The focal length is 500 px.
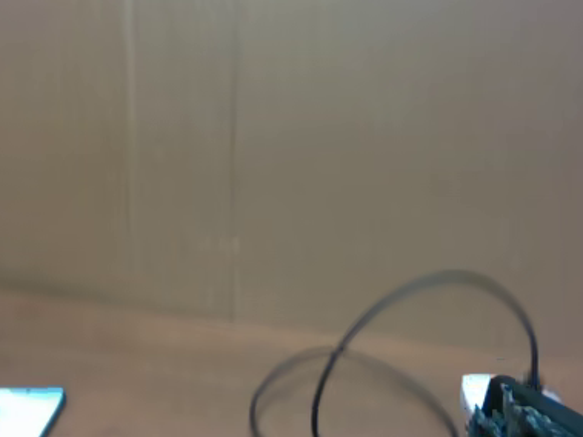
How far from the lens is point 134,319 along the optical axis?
0.655 metres

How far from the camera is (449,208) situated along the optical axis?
0.597 m

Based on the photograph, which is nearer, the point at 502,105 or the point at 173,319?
the point at 502,105

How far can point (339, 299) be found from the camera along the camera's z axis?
64.7cm

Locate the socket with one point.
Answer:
(473, 393)

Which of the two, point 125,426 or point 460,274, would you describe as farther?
point 460,274

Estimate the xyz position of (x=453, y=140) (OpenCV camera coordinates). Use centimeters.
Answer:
(17.9, -8.7, 57.9)

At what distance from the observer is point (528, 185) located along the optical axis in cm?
57.7

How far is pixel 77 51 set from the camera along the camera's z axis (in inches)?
24.77

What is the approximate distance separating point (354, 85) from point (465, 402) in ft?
1.140

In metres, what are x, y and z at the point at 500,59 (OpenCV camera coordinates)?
(0.220, -0.169, 0.551)

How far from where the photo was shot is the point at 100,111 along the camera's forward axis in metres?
0.643

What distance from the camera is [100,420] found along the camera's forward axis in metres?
0.446

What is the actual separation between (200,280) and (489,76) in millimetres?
427

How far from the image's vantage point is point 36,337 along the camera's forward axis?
1.928 ft

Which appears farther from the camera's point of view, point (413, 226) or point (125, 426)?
point (413, 226)

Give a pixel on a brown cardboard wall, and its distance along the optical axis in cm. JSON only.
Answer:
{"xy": [245, 111], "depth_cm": 60.9}

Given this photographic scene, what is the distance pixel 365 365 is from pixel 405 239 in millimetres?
156

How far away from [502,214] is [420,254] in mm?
100
